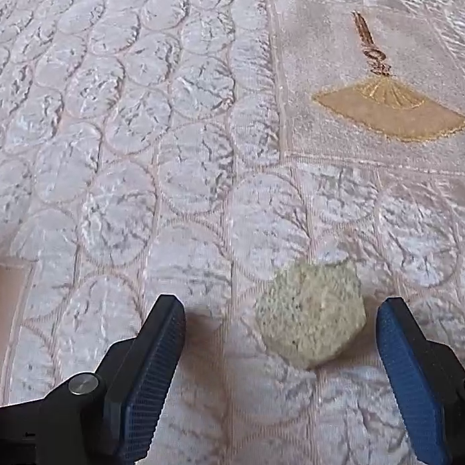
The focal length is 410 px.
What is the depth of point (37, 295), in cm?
12.3
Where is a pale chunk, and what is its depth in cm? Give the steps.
Position in the image: (309, 321)
Endpoints: (261, 336), (360, 287)
Apparent span = √((360 − 261)² + (336 − 287)²) = 110 px
Actual span ≈ 3.1 cm
Depth = focal length × actual span / apparent span = 410 × 3.1 / 110 = 11.6 cm
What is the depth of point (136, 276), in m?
0.13
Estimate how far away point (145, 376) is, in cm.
8.2
